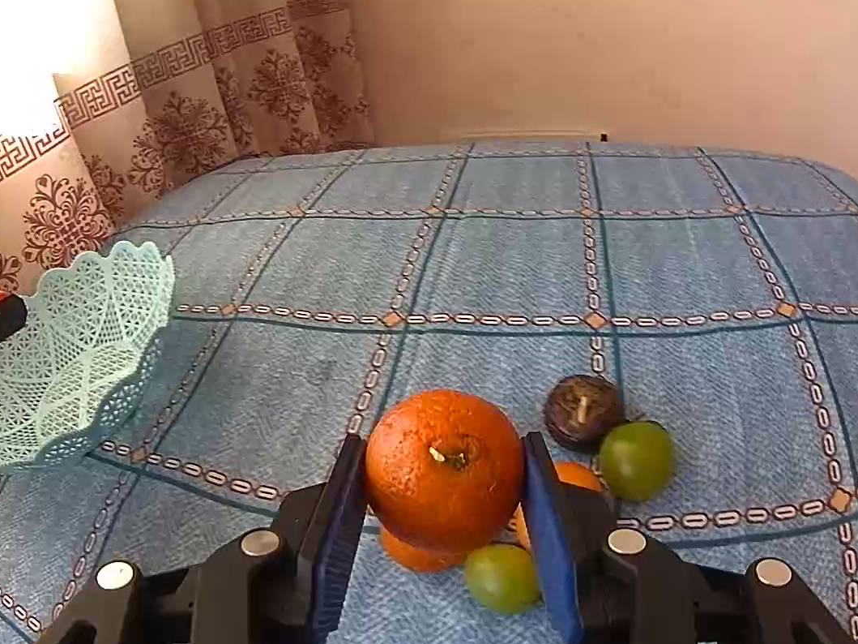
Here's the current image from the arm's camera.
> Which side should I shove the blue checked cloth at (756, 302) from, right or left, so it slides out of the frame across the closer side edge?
left
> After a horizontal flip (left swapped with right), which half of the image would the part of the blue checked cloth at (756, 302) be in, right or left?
left
